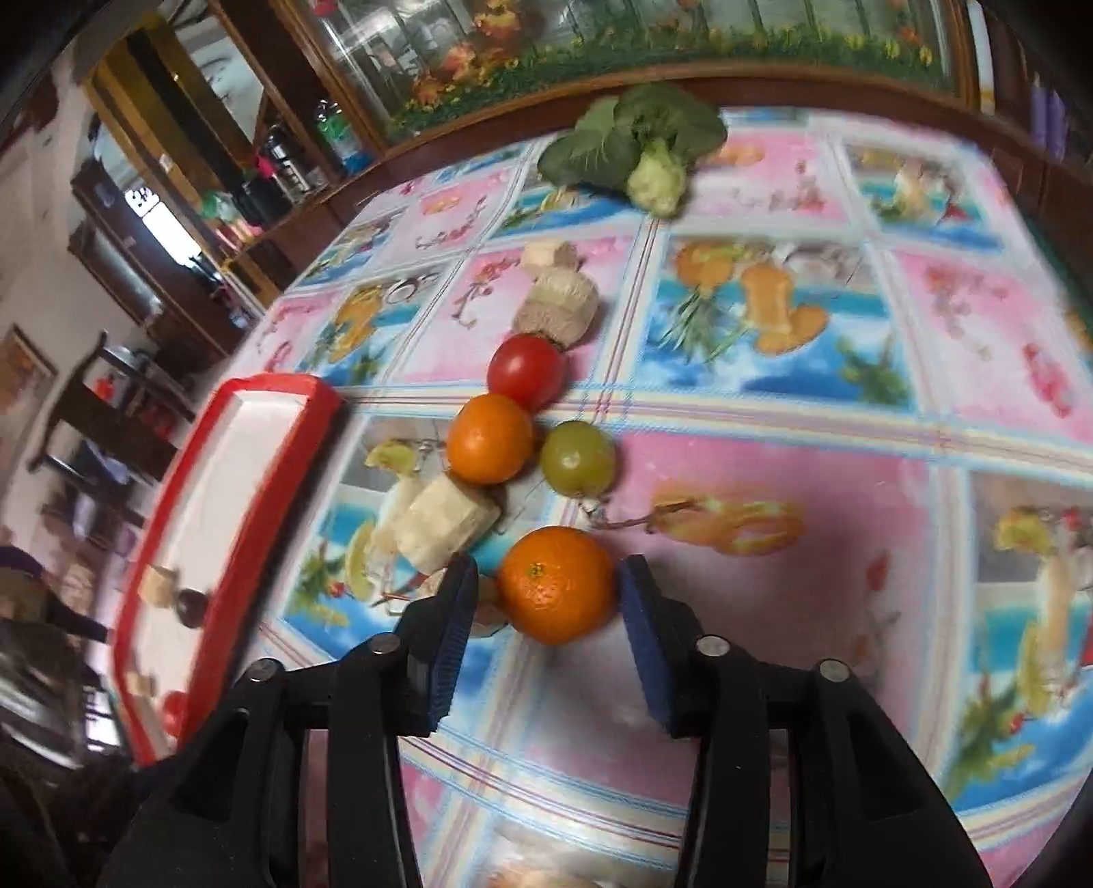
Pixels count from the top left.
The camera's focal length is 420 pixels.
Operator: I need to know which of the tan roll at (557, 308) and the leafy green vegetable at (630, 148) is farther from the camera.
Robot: leafy green vegetable
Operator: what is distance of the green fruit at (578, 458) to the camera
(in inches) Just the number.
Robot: 5.3
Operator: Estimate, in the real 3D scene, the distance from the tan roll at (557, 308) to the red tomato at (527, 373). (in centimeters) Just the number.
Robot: 3.4
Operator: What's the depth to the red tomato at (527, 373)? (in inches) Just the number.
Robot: 6.3
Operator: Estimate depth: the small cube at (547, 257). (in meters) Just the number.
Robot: 0.211
